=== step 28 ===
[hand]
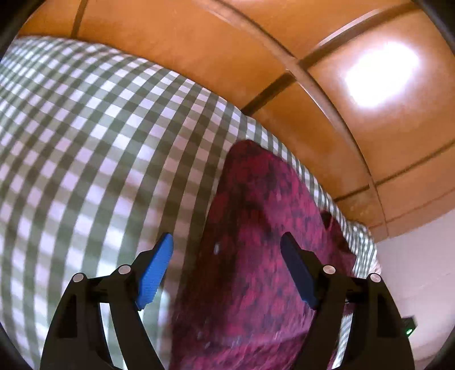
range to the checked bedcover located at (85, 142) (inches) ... 4.2
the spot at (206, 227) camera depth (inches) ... 5.9
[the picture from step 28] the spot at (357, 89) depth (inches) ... 6.7
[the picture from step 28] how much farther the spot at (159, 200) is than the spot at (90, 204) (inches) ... 1.5
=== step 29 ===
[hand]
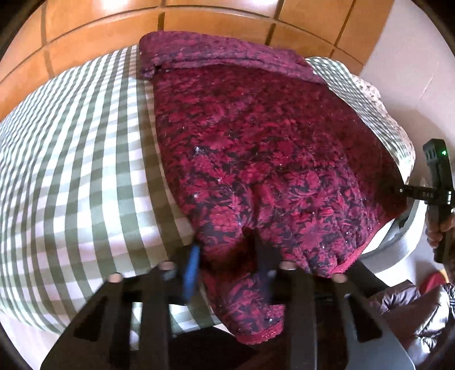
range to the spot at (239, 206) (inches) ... 4.8
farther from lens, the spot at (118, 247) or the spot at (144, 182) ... spot at (144, 182)
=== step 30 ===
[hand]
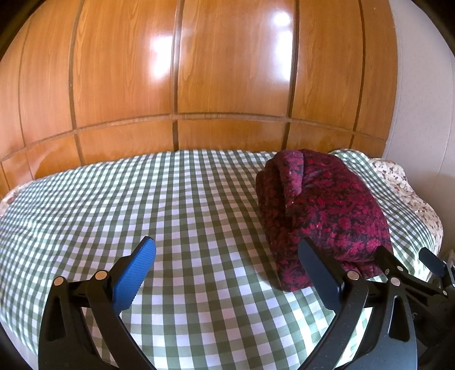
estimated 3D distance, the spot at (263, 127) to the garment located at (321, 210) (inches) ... 18.0
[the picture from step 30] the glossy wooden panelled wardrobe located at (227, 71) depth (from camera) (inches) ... 17.1
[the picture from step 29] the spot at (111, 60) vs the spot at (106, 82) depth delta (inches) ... 2.1
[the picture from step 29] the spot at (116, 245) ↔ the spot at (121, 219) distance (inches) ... 0.9
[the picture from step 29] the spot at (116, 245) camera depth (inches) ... 4.4
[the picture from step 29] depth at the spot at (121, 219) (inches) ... 4.8
